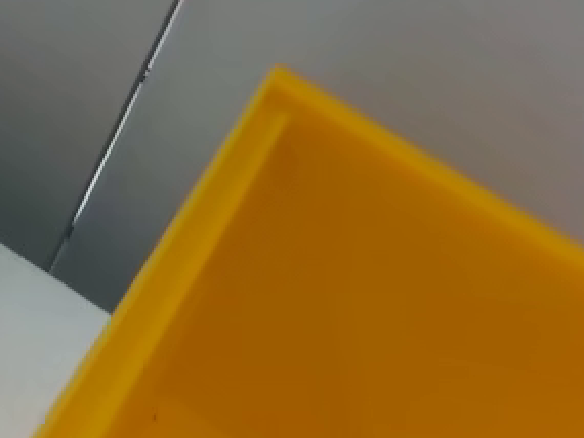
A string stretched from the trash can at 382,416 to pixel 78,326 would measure ninety-eight millimetres.
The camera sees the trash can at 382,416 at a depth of three hundred forty-five millimetres.
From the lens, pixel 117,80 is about three hundred ninety millimetres away.
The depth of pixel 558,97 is three hundred fifty-two millimetres.
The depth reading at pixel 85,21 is three hundred seventy-seven millimetres.
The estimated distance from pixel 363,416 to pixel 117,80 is one hundred thirty millimetres.
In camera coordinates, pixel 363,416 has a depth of three hundred forty-seven millimetres.
